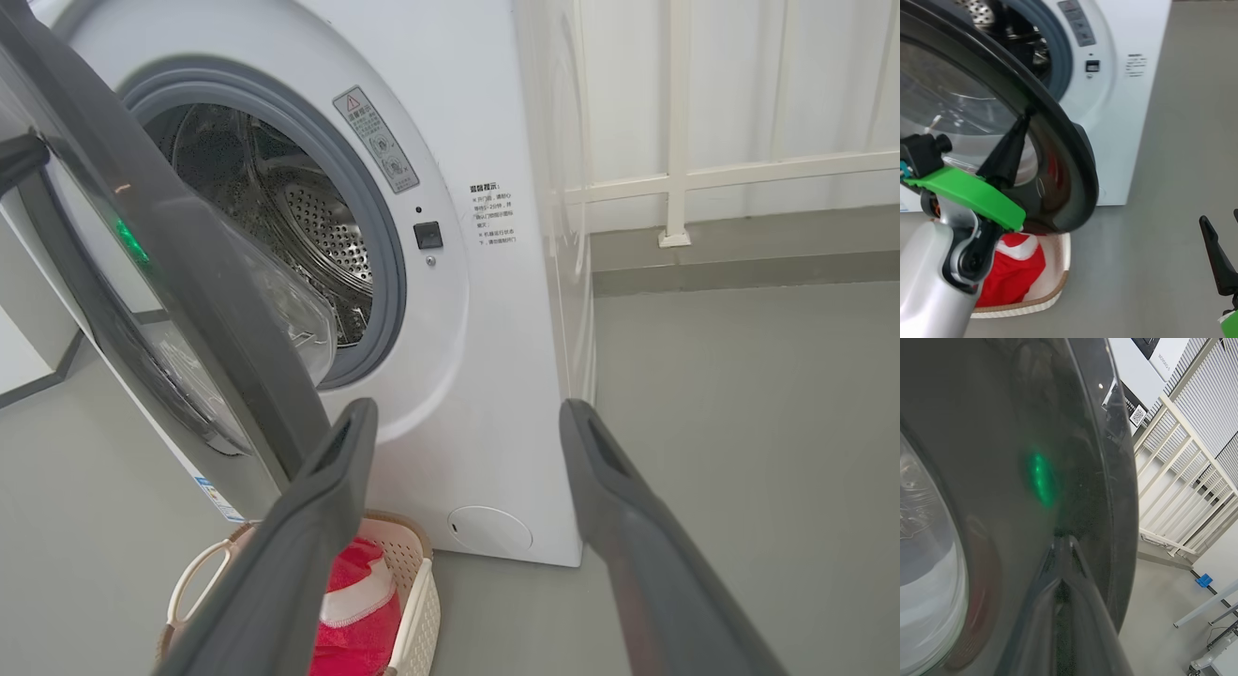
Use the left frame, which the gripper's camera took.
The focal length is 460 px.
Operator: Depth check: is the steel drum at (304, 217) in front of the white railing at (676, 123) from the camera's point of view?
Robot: yes
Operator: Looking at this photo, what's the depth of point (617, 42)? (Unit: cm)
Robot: The range from the camera to point (617, 42) is 91.1 cm.
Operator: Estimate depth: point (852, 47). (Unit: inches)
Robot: Point (852, 47) lies at roughly 32.2 in from the camera.
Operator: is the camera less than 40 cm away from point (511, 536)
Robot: no
